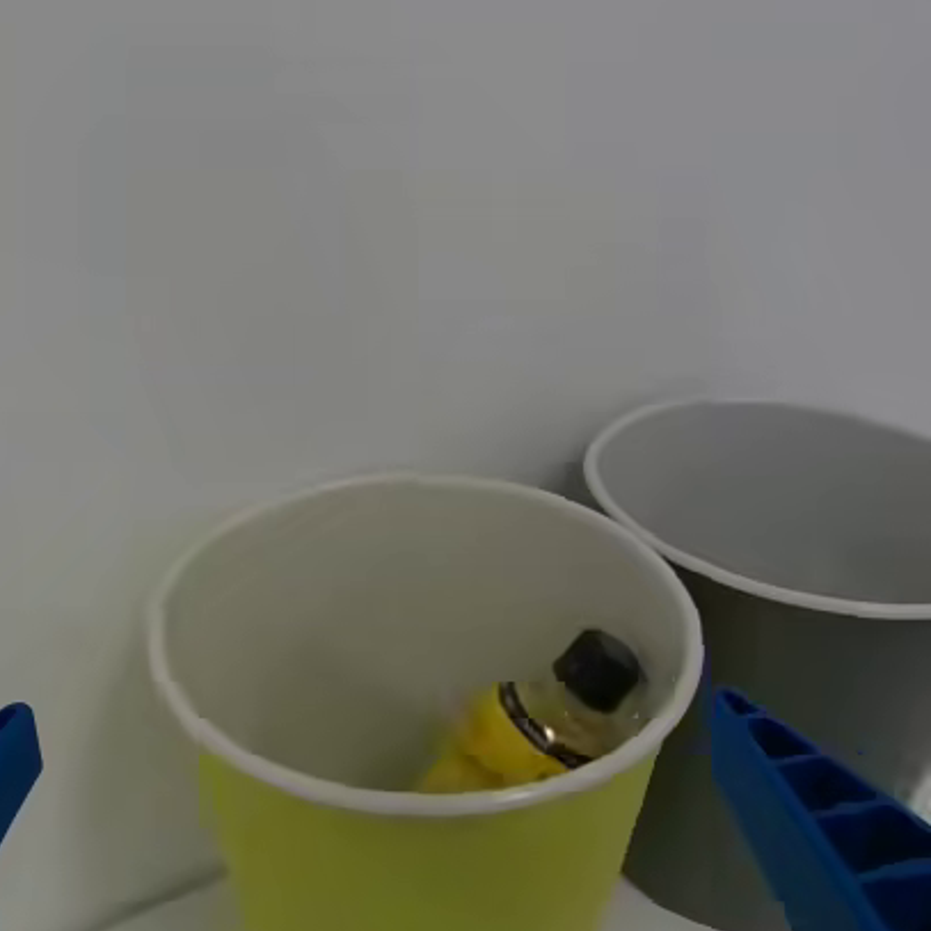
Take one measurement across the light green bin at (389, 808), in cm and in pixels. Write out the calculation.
Physical span ≈ 16.5 cm
Edges: (229, 861), (679, 715)
Span in the image = sqrt((679 - 229)^2 + (861 - 715)^2) = 473 px
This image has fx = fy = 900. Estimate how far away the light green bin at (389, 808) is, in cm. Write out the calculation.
Depth = focal length * physical span / span in the image = 900 * 16.5 / 473 = 31.4 cm
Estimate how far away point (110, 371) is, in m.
0.349
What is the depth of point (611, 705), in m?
0.359
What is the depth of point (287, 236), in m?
0.365
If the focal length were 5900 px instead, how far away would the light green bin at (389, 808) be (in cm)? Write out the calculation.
Depth = focal length * physical span / span in the image = 5900 * 16.5 / 473 = 205.8 cm
